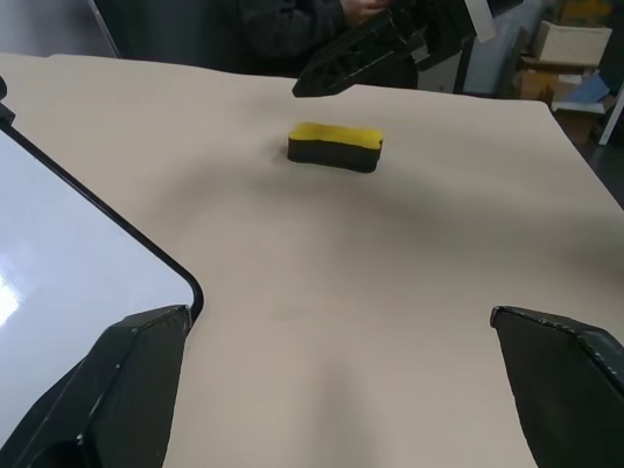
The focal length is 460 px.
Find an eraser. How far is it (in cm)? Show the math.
Location: (335, 142)
Edges: (289, 141), (379, 152)
Size in the image = sqrt((379 - 289)**2 + (152 - 141)**2) = 91 px
Actual size ~ 7.2 cm
Distance from the camera = focal length * actual size / size in the image = 460 * 7.2 / 91 = 36.4 cm
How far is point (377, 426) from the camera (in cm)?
18.8
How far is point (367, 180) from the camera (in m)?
0.365
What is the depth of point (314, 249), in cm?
28.9
